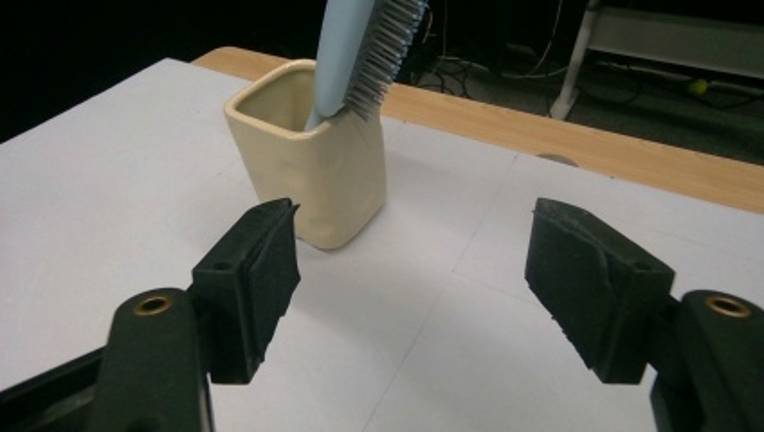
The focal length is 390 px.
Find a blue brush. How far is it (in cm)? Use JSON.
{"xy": [348, 47], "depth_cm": 17.9}
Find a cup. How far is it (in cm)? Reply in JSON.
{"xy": [310, 166], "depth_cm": 23.1}
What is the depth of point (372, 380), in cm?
22.8
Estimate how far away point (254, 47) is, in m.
1.491
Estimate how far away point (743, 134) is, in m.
1.399
